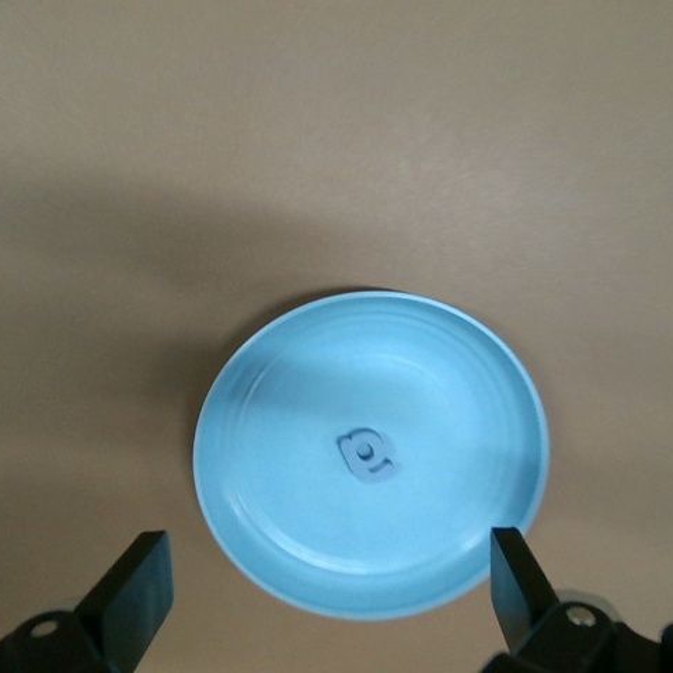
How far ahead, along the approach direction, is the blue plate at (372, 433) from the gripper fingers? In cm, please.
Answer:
14.9
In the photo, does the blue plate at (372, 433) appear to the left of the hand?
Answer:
No
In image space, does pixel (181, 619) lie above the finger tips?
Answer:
No
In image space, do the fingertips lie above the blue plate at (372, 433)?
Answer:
No
